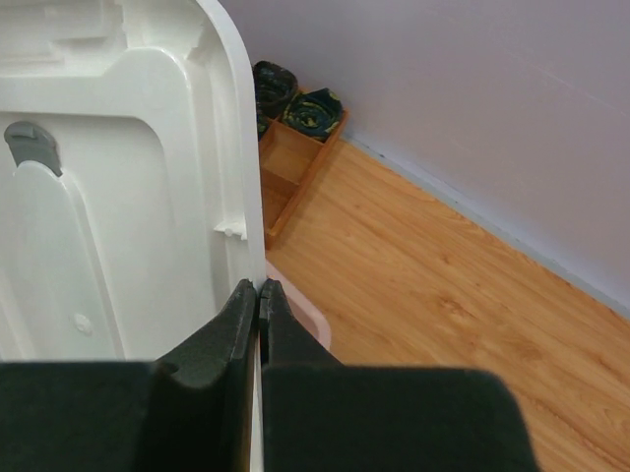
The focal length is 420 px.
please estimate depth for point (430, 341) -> ~57.2 centimetres.
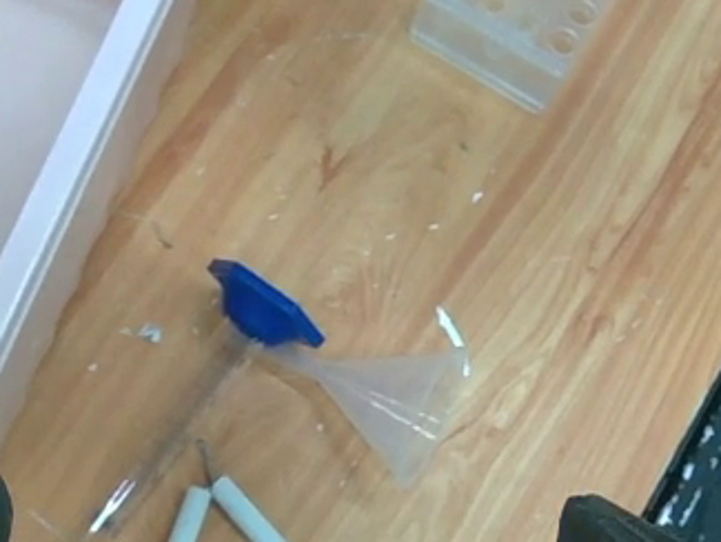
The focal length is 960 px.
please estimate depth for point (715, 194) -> ~48.2 centimetres.
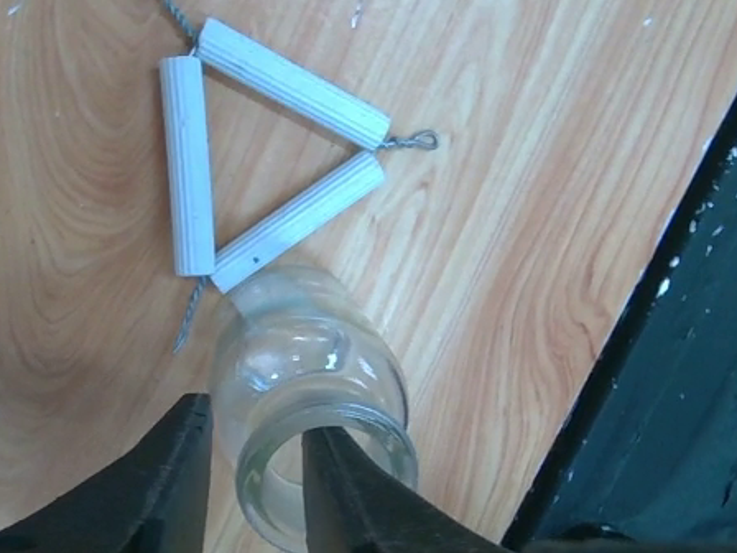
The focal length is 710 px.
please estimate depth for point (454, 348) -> ~22.6 centimetres.
